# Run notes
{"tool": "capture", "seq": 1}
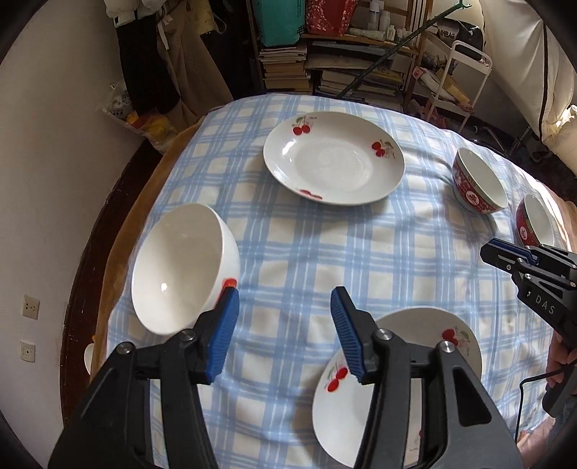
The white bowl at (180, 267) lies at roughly 23.7 centimeters from the camera.
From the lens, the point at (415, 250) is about 22.8 centimeters away.
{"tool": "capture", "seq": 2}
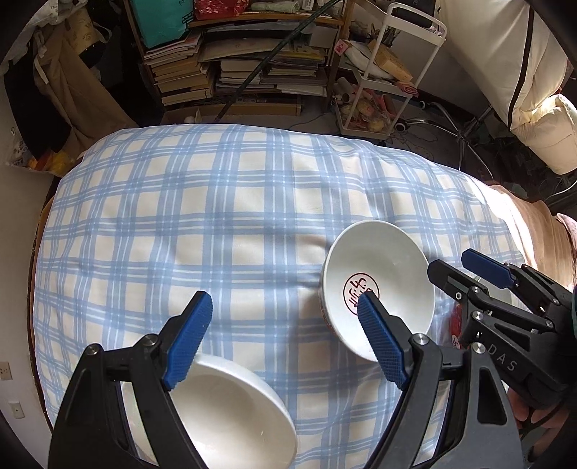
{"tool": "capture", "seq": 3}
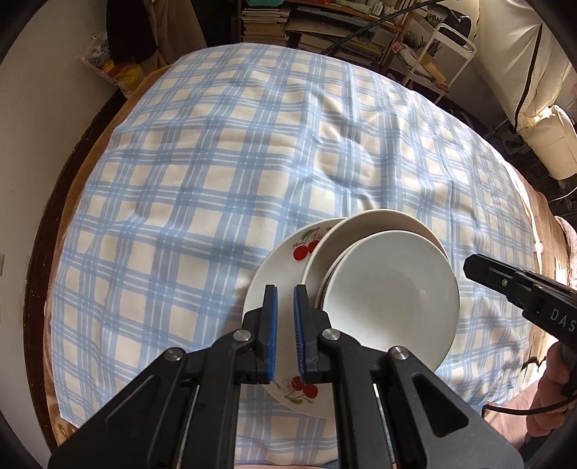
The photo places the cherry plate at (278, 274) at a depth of 18.0 centimeters.
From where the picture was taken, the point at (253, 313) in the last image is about 9.7 centimeters away.
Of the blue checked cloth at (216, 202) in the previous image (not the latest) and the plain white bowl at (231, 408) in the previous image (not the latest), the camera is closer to the plain white bowl.
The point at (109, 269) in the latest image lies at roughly 18.6 centimeters from the camera.
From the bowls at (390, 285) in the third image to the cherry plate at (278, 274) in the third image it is 8.9 centimeters.
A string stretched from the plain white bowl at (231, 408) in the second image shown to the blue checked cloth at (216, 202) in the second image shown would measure 19.9 centimeters.
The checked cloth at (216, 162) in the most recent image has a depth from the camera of 22.6 centimeters.
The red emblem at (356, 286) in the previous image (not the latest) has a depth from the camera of 19.8 centimeters.
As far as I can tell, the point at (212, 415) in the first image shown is 16.8 centimeters from the camera.
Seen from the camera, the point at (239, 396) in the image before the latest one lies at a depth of 15.2 centimeters.
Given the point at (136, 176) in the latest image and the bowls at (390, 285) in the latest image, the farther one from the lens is the point at (136, 176) in the latest image.
